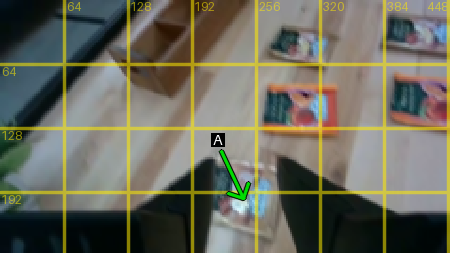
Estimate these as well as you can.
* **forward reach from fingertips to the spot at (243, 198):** 3in.
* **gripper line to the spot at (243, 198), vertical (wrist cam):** Down: 3in.
